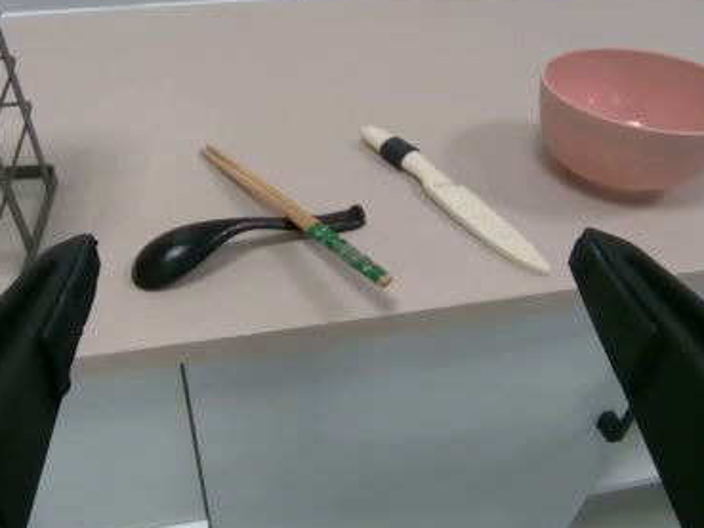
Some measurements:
Depth of the point at (348, 506) minus depth of the point at (374, 300)? Reply in plain English.
From the camera, the point at (348, 506) is more distant than the point at (374, 300) by 0.157 m.
Determine whether the point at (445, 429) is positioned farther from the camera than the point at (462, 517).
No.
how far away is the point at (355, 418) from the camera in this shot
Reply in plain English.
The range from the camera to the point at (355, 418) is 0.451 m.
Of the point at (674, 300) and the point at (277, 237), which is a longer way from the camera? Reply in plain English.
Seen from the camera, of the point at (674, 300) and the point at (277, 237) the further one is the point at (277, 237).
